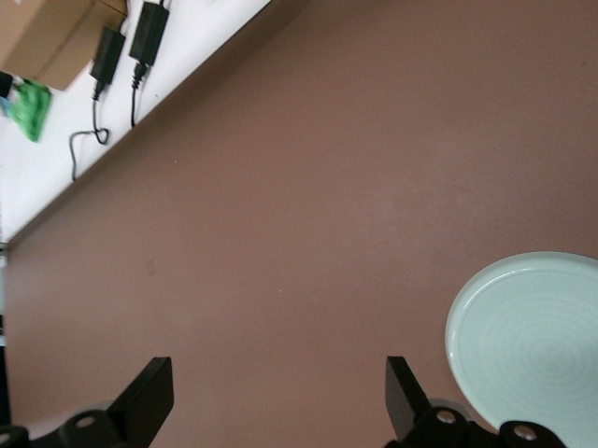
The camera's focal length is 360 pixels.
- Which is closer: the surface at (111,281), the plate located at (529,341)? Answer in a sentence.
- The plate located at (529,341) is closest.
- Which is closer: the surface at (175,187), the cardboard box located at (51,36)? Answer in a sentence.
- The surface at (175,187) is closest.
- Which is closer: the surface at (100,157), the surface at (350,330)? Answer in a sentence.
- The surface at (350,330) is closest.
